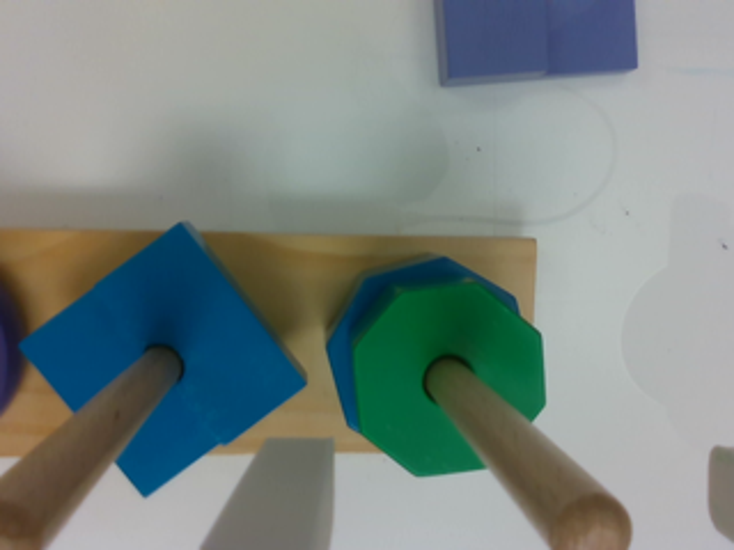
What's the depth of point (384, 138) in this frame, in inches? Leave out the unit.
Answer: 11.4
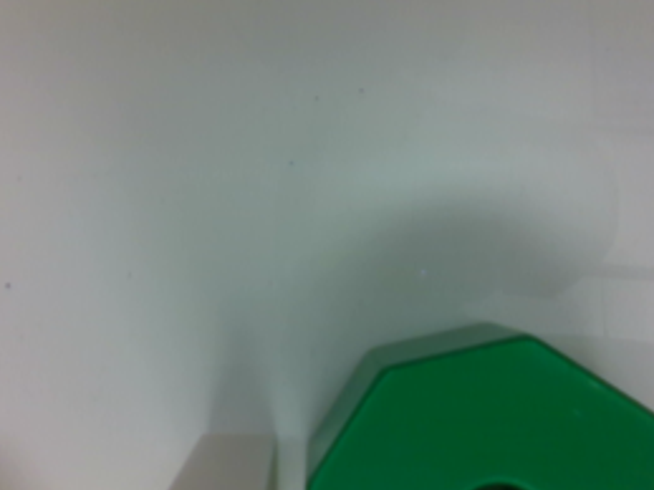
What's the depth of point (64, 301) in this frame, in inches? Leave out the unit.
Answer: 6.0
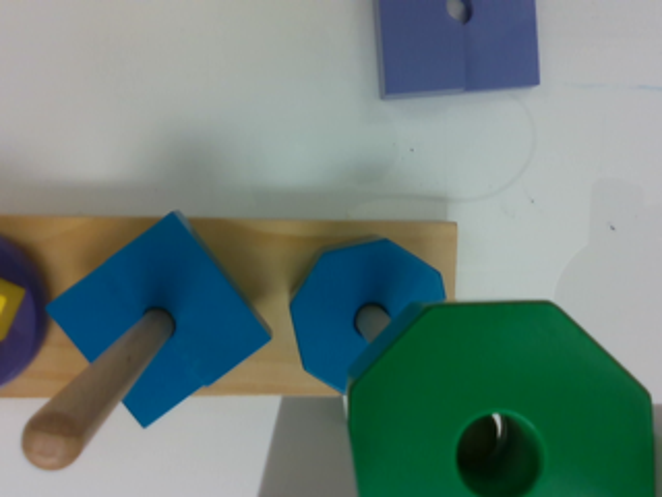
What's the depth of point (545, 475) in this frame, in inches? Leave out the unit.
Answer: 4.4
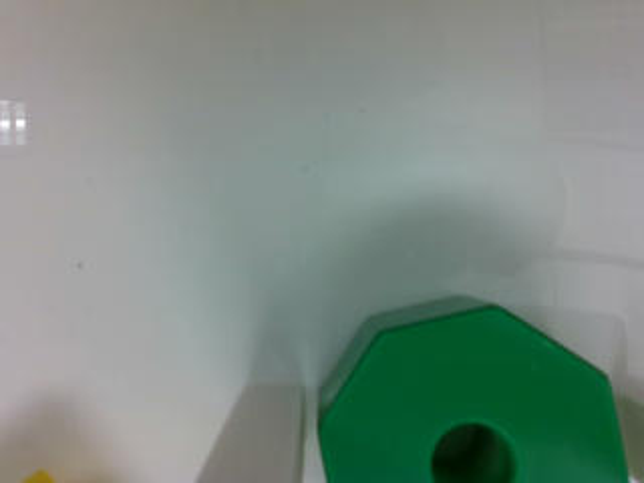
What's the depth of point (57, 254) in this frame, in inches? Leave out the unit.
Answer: 6.0
